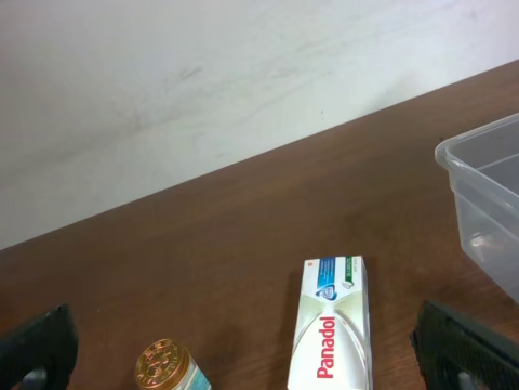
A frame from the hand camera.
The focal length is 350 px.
Q1. How far off is the box at 330,356 from the hand's fingertips? Measure in mm.
A1. 166 millimeters.

Q2. In the direction the gripper is pointing, how far off is the container at 167,369? Measure in mm.
A2. 85 millimeters.

Q3. Need the left-right offset of the container at 167,369 wrt the fingertips. Measure in mm.
A3. Left 52 millimeters.

Q4. How far above or below the gripper's pointing line does the container at 167,369 sit in the in-hand camera? Measure in mm.
A4. Down 131 millimeters.

